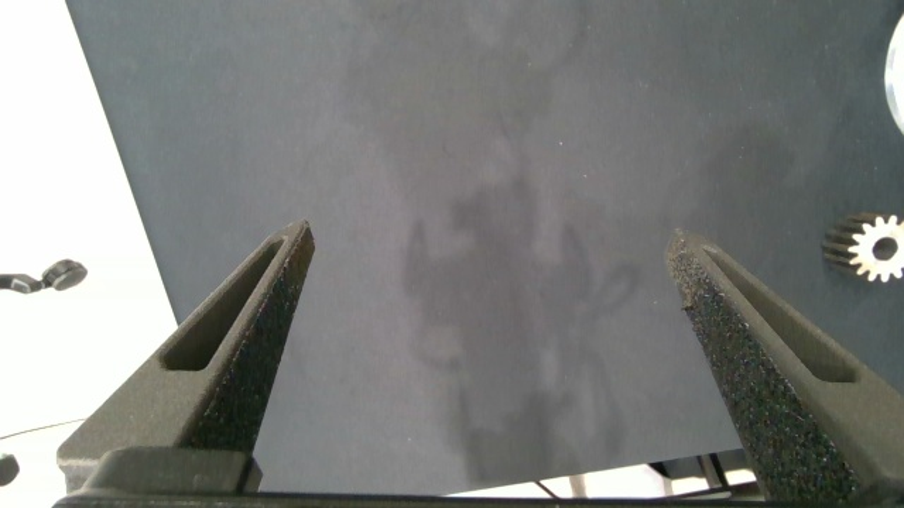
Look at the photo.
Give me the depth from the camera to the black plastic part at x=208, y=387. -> 7.2 centimetres.
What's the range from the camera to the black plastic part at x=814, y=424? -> 7.1 centimetres.
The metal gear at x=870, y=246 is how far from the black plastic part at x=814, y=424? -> 30.7 centimetres.
